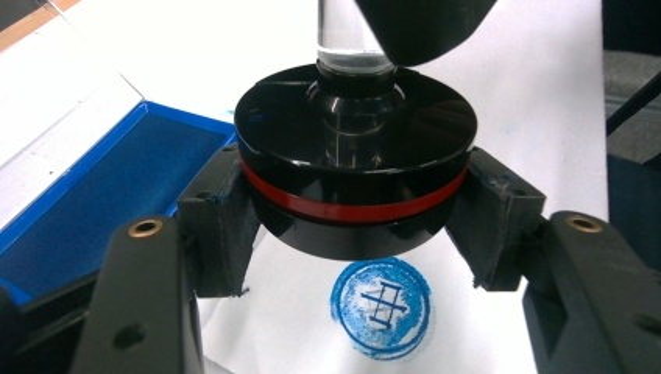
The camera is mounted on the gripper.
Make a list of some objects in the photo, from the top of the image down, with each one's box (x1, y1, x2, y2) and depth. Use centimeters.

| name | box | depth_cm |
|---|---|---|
| white paper sheet | [203, 0, 608, 374] | 22.6 |
| blue ink pad | [0, 101, 235, 304] | 19.4 |
| blue ink pad | [330, 257, 430, 360] | 14.9 |

